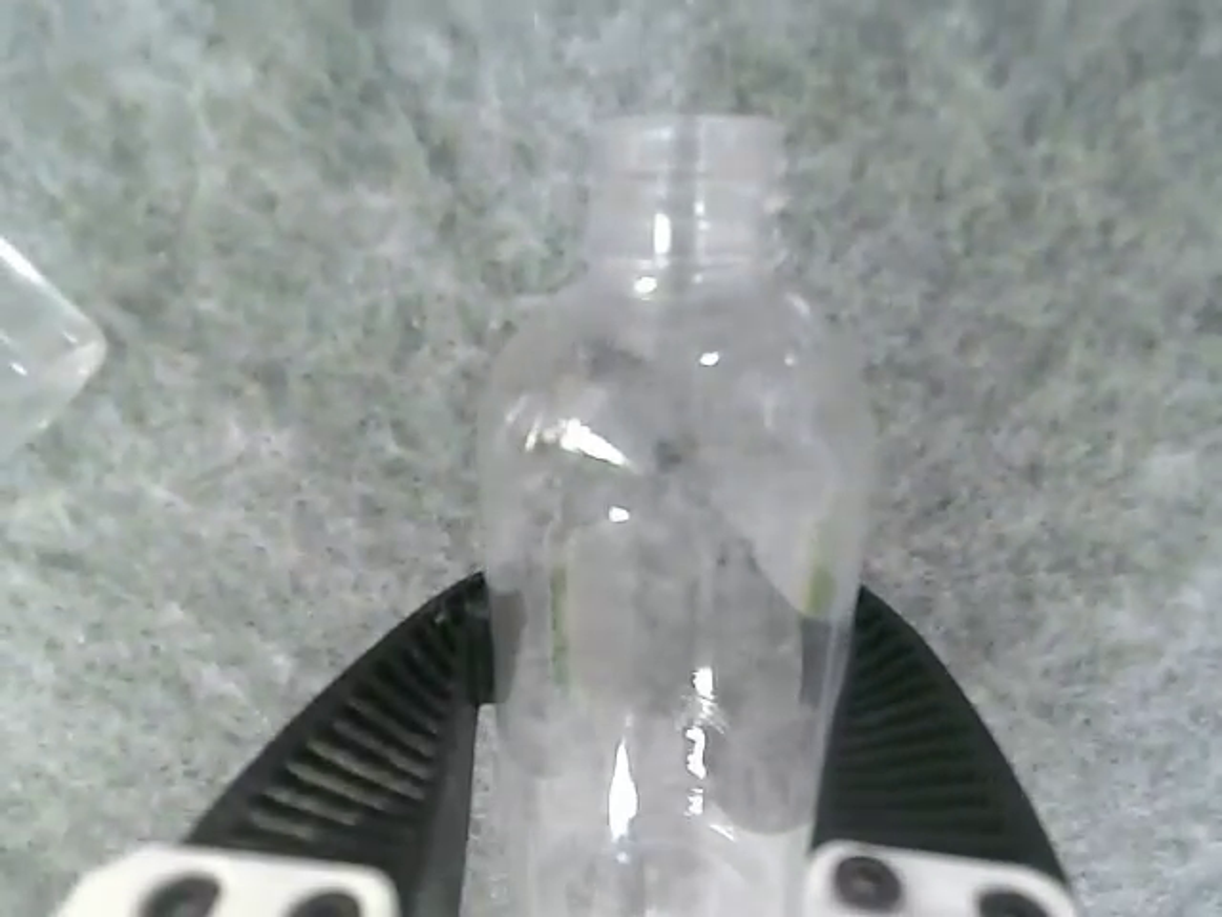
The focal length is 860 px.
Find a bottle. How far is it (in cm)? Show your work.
Position in the image: (678, 442)
Opposite edges: (482, 515), (867, 515)
Span in the image = 867 - 482 = 385 px
Actual span ≈ 5.2 cm
Distance from the camera = focal length · actual span / span in the image = 860 · 5.2 / 385 = 11.6 cm
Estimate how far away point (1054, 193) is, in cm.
10.2
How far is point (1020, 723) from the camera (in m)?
0.134
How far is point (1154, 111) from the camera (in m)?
0.098
